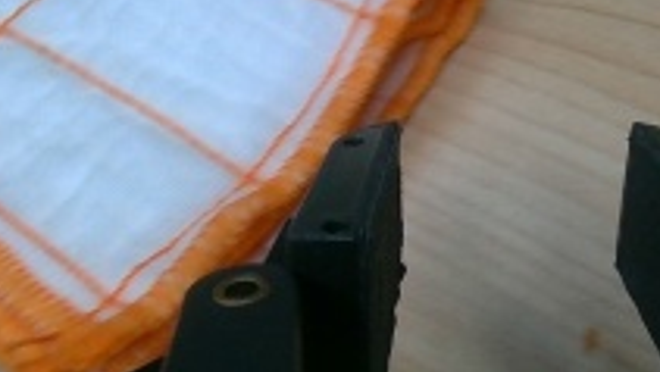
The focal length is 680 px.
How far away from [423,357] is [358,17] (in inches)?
2.97

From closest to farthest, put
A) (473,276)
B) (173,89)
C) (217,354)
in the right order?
(217,354) → (473,276) → (173,89)

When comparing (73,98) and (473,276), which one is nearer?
(473,276)

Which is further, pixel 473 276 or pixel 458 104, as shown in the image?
pixel 458 104

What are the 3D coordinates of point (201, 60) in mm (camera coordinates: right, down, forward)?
(-29, -29, 161)

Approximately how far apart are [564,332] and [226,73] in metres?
0.092

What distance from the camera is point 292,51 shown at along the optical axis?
155 millimetres

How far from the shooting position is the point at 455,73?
166 millimetres

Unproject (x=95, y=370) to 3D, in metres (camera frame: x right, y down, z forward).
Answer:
(-0.042, 0.033, 0.134)

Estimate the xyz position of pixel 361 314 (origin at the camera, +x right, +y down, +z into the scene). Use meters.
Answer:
(0.004, 0.014, 0.076)

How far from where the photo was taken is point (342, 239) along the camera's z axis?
74mm

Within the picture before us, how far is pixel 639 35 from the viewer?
15.7cm

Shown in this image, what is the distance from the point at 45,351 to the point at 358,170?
0.079 meters

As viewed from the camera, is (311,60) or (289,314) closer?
(289,314)

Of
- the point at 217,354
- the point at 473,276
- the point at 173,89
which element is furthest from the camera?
the point at 173,89

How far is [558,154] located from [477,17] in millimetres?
49

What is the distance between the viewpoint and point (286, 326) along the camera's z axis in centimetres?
6.8

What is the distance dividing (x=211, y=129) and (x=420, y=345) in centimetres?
6.4

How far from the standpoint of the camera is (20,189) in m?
0.156

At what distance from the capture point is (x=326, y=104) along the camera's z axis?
147 millimetres

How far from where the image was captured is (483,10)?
0.574 feet

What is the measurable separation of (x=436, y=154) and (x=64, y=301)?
0.266 ft

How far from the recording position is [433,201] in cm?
14.9
